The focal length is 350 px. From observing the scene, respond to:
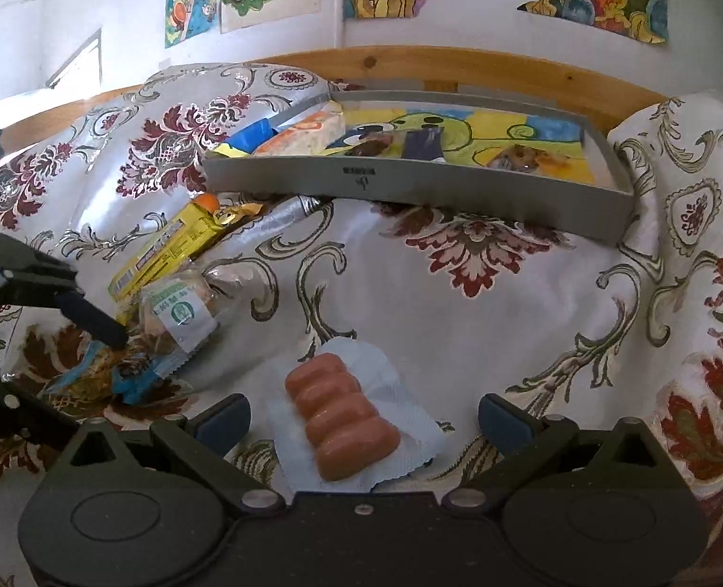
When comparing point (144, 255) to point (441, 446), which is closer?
point (441, 446)

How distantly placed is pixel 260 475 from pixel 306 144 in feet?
0.937

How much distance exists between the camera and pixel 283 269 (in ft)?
0.709

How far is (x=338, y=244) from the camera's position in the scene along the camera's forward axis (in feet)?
0.728

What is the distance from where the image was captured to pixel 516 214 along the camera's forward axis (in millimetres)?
207

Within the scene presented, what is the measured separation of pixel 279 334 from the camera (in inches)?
8.00

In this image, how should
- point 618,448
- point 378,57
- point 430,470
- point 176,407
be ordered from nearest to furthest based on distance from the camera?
point 618,448 → point 430,470 → point 176,407 → point 378,57

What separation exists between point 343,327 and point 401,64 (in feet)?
1.411

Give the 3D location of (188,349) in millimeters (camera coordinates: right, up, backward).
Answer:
(-95, -30, -175)

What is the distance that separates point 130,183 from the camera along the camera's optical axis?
0.322m

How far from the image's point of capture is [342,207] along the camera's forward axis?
25.0 centimetres

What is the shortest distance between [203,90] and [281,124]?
141 mm

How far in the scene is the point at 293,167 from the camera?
10.04 inches

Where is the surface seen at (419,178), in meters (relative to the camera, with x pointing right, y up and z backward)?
(0.037, 0.075, -0.219)

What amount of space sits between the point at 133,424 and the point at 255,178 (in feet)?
0.709

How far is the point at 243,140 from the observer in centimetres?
33.5

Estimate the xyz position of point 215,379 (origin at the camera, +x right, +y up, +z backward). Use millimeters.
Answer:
(-81, -47, -180)

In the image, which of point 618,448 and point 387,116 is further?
point 387,116

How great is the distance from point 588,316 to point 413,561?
164mm

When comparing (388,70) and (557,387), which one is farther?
(388,70)

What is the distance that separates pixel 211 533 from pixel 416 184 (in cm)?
22.1

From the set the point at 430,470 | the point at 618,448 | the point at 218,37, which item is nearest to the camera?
the point at 618,448

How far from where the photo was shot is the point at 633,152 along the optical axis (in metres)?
0.216
